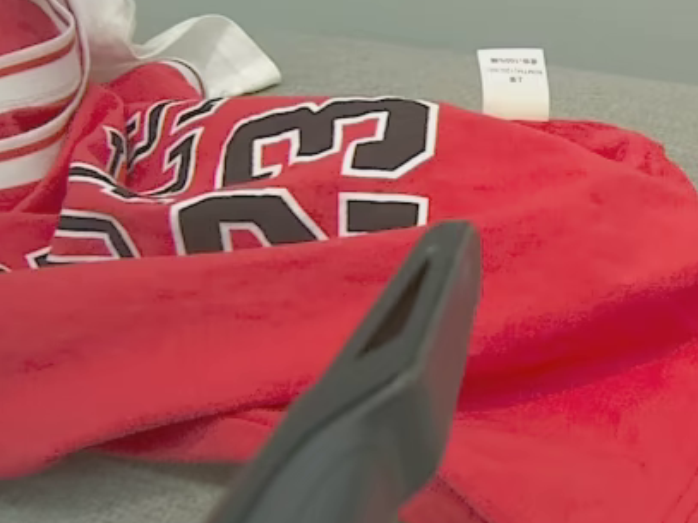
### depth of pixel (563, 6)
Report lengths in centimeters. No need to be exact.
~73 centimeters

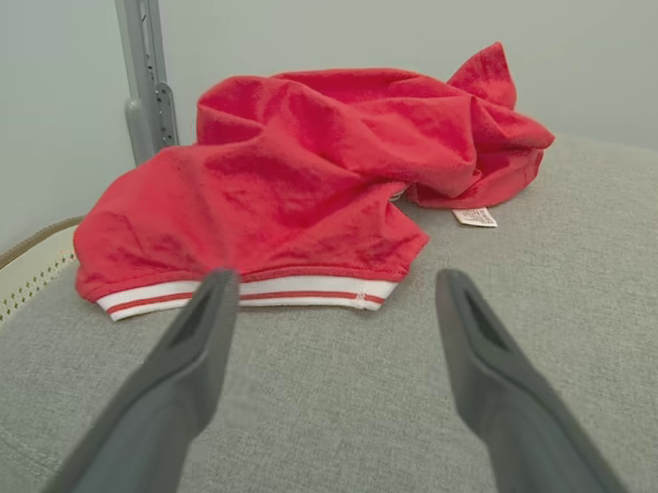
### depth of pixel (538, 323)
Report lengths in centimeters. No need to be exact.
~27 centimeters

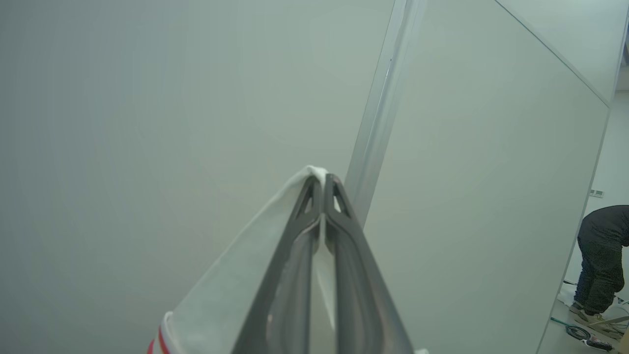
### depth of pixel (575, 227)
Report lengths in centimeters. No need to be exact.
~89 centimeters

